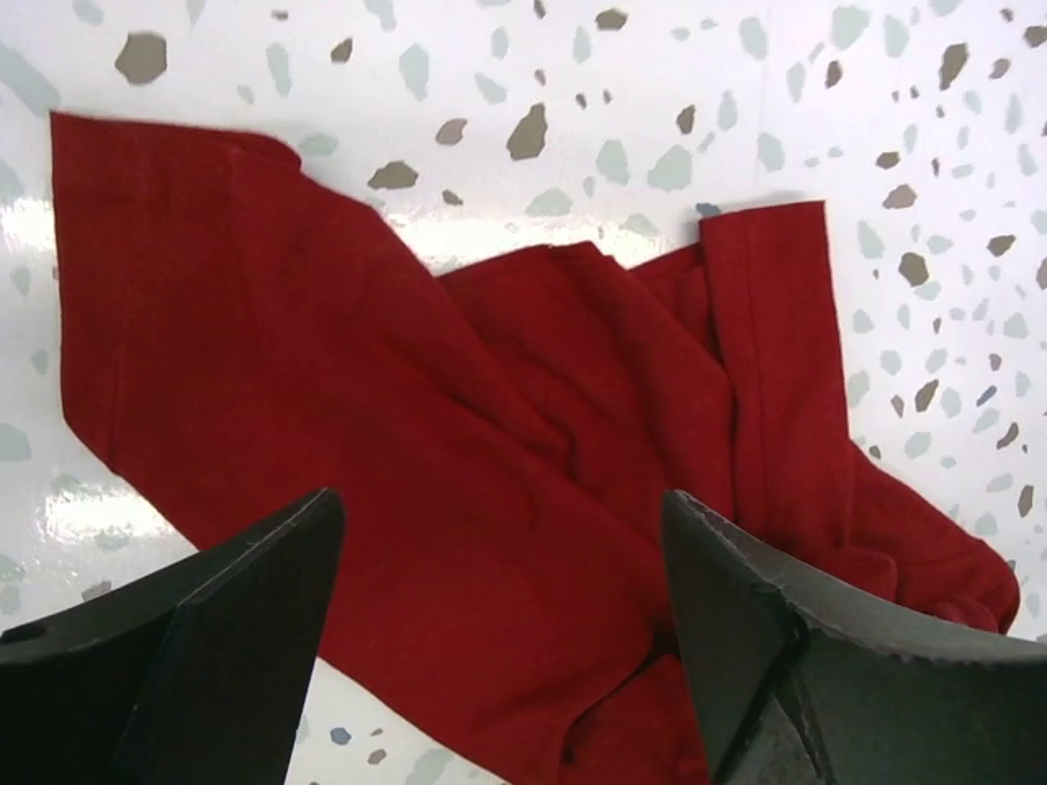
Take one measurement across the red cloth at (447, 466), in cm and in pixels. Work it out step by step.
True size ~ 42.8 cm
Edges: (67, 420), (960, 530)
Size in pixels = sqrt((960 - 67)**2 + (530 - 420)**2) = 900 px
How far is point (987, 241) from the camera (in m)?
0.345
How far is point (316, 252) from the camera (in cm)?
23.3
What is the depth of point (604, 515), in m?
0.280
